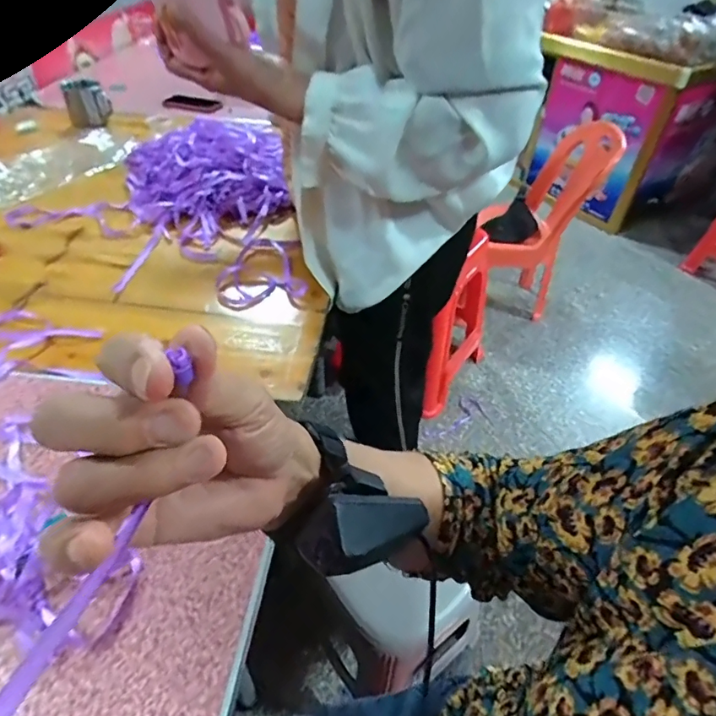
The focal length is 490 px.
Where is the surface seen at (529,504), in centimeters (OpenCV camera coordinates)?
(10.9, 9.3, 31.2)

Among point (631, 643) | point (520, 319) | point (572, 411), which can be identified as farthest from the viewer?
point (520, 319)

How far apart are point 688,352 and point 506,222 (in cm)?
77.0

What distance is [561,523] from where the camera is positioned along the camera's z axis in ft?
0.91

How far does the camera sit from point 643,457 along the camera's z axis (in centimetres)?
24.9

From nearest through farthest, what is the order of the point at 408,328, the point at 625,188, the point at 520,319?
the point at 408,328 < the point at 520,319 < the point at 625,188

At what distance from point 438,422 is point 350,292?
0.90m

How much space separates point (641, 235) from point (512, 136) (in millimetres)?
2459

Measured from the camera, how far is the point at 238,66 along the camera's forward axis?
0.49 meters

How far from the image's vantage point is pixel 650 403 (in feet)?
5.04

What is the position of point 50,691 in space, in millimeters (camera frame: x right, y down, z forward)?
(-210, 227, 336)

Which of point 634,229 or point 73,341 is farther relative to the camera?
point 634,229

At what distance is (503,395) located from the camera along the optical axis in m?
1.57

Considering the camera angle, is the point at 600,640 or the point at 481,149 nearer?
the point at 600,640

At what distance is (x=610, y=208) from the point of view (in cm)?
239.4

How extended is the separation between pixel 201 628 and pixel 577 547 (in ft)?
0.90

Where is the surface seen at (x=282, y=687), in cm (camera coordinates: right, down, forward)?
(-14.7, 64.3, 96.1)

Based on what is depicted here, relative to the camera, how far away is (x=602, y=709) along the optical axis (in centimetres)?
20.7

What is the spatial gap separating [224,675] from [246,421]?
0.816 ft

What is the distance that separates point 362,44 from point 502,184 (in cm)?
22.4

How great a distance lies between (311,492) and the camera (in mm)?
263

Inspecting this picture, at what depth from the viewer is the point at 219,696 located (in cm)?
33.9

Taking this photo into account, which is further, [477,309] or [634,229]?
[634,229]
